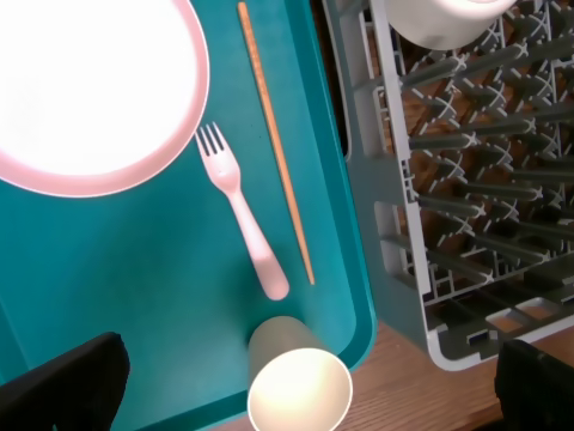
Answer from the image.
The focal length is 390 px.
how far left or right do the fingers have to go to be in line with the wooden chopstick seen at <300, 229>
Use cm. A rough figure will do. Answer in JSON. Positive means right.
Answer:
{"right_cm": -1}
alignment move for the pink round plate seen at <68, 78>? Use cm. A rough figure will do. Answer in JSON. Positive means right and down.
Answer:
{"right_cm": -18, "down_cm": -4}
How much space is there between your fingertips and the teal tray seen at <124, 262>? Use cm. A rough figure will do. Answer in JSON.
Answer:
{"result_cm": 26}
How far does the TCP still need to travel forward to reach the level of the wooden chopstick seen at <300, 229>? Use cm. A rough figure will do. Answer in JSON.
Answer:
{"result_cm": 23}
How far should the end effector advance along its axis to be level with the pink round plate seen at <68, 78>? Use cm. A rough figure will do. Answer in JSON.
Answer:
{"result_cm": 22}
